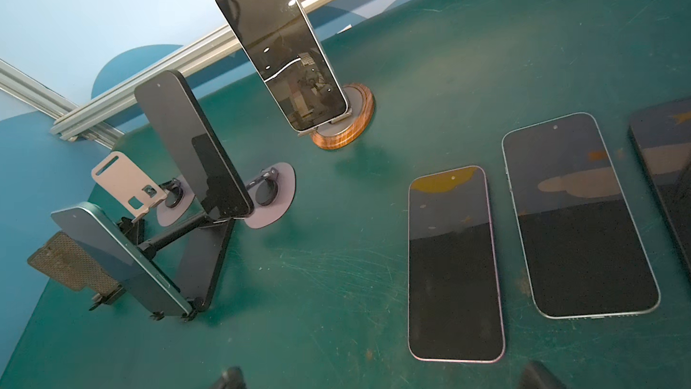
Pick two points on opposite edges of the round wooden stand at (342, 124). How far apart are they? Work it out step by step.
Actual size ≈ 8.7 cm
Edges: (326, 149), (368, 87)
Size in the image = sqrt((368 - 326)^2 + (149 - 87)^2) = 75 px
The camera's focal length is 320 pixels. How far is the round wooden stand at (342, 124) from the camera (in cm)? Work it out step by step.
Depth = focal length * actual size / size in the image = 320 * 8.7 / 75 = 37.1 cm
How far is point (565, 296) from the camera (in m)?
0.216
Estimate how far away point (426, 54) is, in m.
0.389
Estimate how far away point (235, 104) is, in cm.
55.5
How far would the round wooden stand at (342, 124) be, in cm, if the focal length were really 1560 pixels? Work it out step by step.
Depth = focal length * actual size / size in the image = 1560 * 8.7 / 75 = 181.0 cm
